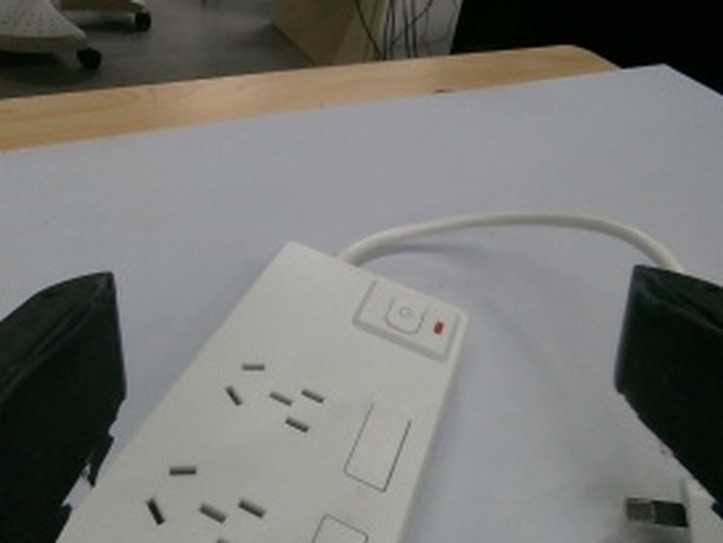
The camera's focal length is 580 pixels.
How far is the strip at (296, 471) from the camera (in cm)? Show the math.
Physical size ≈ 8.4 cm
Edge pixels: (166, 397), (401, 530)
Size in pixels = sqrt((401 - 166)^2 + (530 - 397)^2) = 270 px
Depth = focal length * physical size / size in pixels = 580 * 8.4 / 270 = 18.0 cm
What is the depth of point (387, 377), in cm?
20.7
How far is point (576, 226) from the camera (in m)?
0.26
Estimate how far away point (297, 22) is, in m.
1.94
